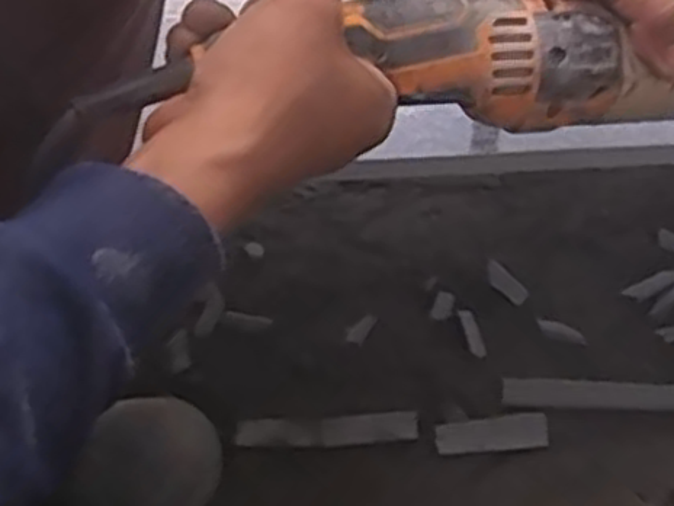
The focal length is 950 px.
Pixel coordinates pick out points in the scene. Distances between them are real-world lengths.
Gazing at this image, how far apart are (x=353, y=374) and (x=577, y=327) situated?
0.565ft

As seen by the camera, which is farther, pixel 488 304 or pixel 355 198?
pixel 355 198

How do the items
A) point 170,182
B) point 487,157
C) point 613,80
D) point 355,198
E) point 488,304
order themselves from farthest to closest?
point 355,198 > point 488,304 > point 487,157 > point 613,80 > point 170,182

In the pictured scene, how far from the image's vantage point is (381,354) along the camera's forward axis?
69.7cm

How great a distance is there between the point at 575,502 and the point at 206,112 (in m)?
0.397

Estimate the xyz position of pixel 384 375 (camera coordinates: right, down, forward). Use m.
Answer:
(0.034, 0.089, 0.685)

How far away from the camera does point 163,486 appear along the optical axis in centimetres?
60.5

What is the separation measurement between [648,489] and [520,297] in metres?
0.176

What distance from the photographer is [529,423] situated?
0.653 m

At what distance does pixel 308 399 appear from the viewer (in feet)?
2.246

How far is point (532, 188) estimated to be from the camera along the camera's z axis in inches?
31.55

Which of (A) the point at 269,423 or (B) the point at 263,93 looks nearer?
(B) the point at 263,93

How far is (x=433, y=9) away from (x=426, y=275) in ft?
1.120

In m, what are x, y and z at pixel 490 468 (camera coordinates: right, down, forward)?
(0.103, 0.145, 0.633)

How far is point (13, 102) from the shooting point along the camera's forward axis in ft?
1.341

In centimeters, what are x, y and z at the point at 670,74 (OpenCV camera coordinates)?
(15.5, -8.3, 43.6)

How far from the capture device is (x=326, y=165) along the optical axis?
0.399 meters

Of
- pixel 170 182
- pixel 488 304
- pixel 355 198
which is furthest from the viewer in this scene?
pixel 355 198

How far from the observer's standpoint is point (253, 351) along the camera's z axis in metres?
0.716

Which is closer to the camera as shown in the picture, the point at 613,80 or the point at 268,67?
the point at 268,67

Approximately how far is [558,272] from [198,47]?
0.424 metres

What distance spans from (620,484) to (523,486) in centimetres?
6.5

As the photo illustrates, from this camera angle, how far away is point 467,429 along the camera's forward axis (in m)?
0.650
